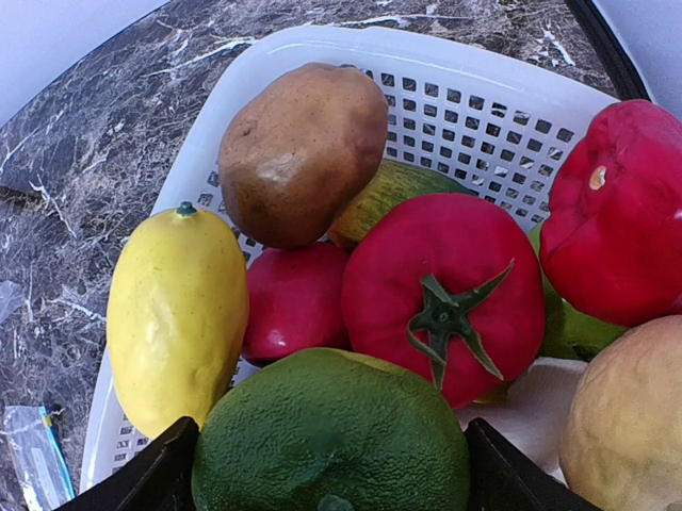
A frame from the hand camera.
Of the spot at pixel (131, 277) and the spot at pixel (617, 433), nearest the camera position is the spot at pixel (617, 433).
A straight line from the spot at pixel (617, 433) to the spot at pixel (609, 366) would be 0.8 in long.
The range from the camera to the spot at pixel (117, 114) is 13.0 in.
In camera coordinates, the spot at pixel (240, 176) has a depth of 5.6 in.
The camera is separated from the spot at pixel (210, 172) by 6.5 in.
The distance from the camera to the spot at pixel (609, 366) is 3.3 in.
